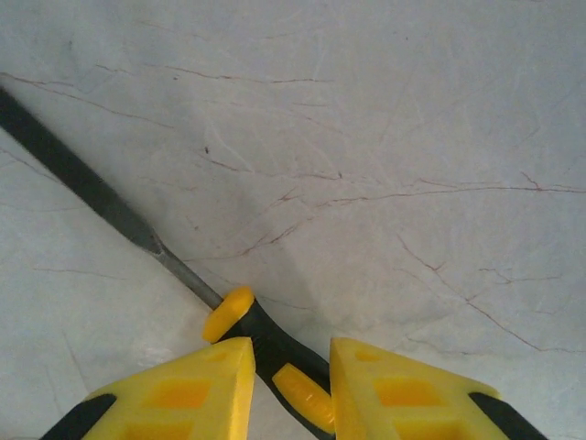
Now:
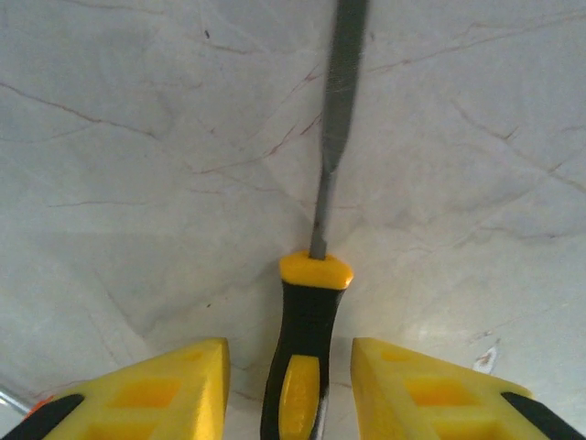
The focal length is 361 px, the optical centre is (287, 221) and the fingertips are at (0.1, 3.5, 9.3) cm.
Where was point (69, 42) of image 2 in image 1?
[88, 136]
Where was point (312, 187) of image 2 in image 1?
[274, 287]
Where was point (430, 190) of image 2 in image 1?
[371, 302]
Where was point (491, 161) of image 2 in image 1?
[422, 286]
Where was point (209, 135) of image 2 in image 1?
[193, 230]
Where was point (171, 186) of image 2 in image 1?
[152, 267]
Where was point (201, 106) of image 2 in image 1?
[191, 206]
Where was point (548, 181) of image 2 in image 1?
[466, 308]
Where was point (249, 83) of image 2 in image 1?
[234, 194]
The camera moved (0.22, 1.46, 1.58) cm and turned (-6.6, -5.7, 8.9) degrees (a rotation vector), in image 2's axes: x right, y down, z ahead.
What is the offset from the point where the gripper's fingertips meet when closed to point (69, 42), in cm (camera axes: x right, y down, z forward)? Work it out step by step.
Match in image 1: (88, 136)
Lens distortion: small
With the camera's turn undone = (88, 136) rotated by (6.6, 5.7, -8.9) degrees = (114, 125)
Disparity in y = 125 - 42 = 83 px
Pixels from centre = 125 - 221 = -96 px
Depth = (focal length * move down - pixels from centre * move ahead) / disparity = (361 * 1.46 - (-96) * 1.58) / 83 = (527.06 - (-151.68)) / 83 = 678.74 / 83 = 8.2 cm
Right of the camera = (x - centre x) * depth / focal length = (69 - 287) * 8.2 / 361 = -5.0 cm
Down from the camera = (y - centre y) * depth / focal length = (42 - 221) * 8.2 / 361 = -4.1 cm
From the fingertips = (right, down, depth) - fingertips = (-5.0, -4.1, 8.2) - (0.1, 3.5, 9.3) = (-5.1, -7.6, -1.1) cm
Would closing now pinch that exact spot? no
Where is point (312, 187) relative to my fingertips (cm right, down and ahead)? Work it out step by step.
Match in image 1: (274, 287)
Lens distortion: small
With the camera's turn undone = (274, 287) rotated by (6.6, 5.7, -8.9) degrees = (317, 243)
Disparity in y = 243 - 187 = 56 px
Pixels from centre = 243 - 221 = 22 px
Depth = (focal length * move down - pixels from centre * move ahead) / disparity = (361 * 1.46 - 22 * 1.58) / 56 = (527.06 - 34.76) / 56 = 492.3 / 56 = 8.8 cm
Right of the camera = (x - centre x) * depth / focal length = (312 - 287) * 8.8 / 361 = 0.6 cm
Down from the camera = (y - centre y) * depth / focal length = (187 - 221) * 8.8 / 361 = -0.8 cm
From the fingertips = (right, down, depth) - fingertips = (0.6, -0.8, 8.8) - (0.1, 3.5, 9.3) = (0.5, -4.3, -0.5) cm
Would closing now pinch that exact spot? no
